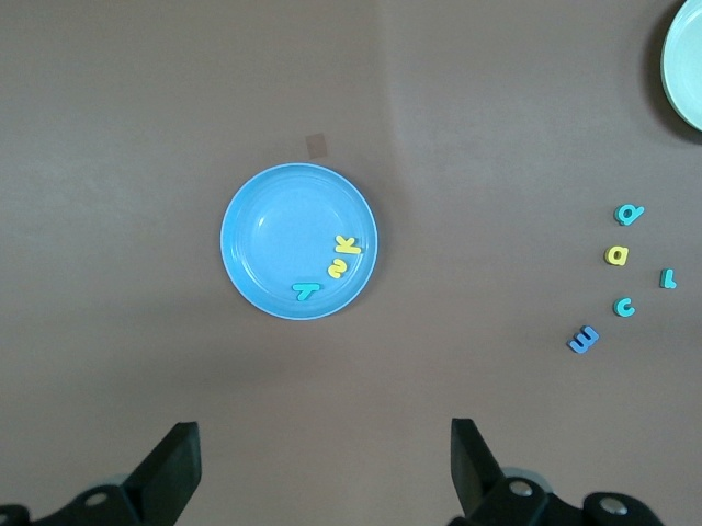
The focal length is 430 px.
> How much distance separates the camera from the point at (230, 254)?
54.2 cm
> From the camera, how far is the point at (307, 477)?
60.2 cm
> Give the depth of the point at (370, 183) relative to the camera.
54.9 cm
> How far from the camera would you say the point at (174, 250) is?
56.0 cm
